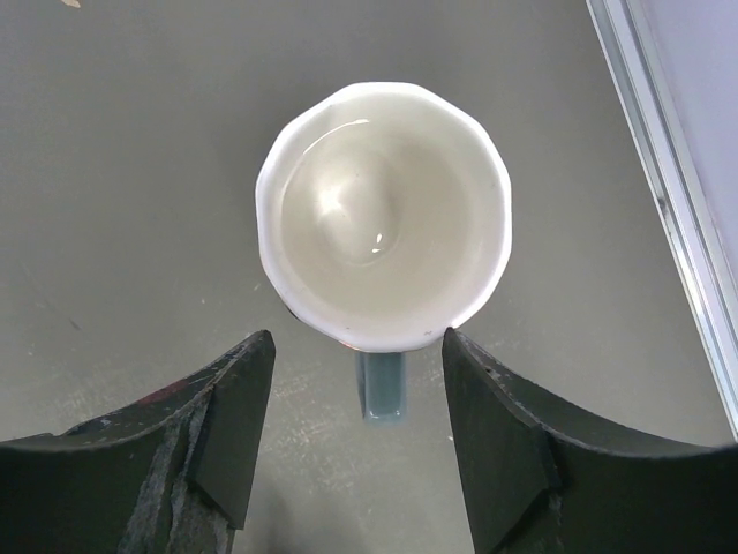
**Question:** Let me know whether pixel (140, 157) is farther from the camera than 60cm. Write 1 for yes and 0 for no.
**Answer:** 0

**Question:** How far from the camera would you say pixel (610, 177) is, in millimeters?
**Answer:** Around 265mm.

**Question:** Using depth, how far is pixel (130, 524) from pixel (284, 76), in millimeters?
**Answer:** Around 229mm.

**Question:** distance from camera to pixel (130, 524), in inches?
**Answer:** Around 2.4in.

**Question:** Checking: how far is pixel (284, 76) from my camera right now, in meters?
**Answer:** Around 0.240m.

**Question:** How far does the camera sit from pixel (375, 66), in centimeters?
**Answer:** Around 24.5cm.

